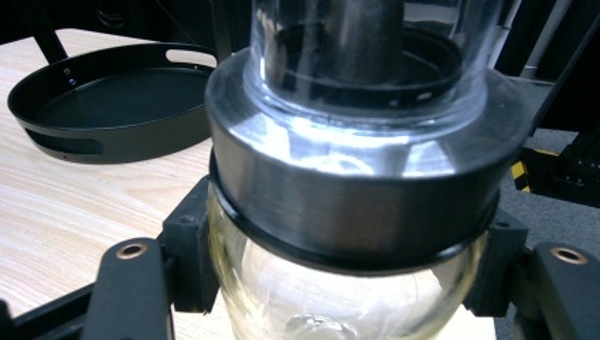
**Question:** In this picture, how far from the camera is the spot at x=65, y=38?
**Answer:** 59.5 cm.

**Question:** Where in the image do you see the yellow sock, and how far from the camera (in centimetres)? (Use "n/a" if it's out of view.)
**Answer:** n/a

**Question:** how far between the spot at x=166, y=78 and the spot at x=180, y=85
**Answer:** 3.5 cm.

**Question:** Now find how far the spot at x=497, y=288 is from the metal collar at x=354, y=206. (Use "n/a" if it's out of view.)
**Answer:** 5.3 cm.

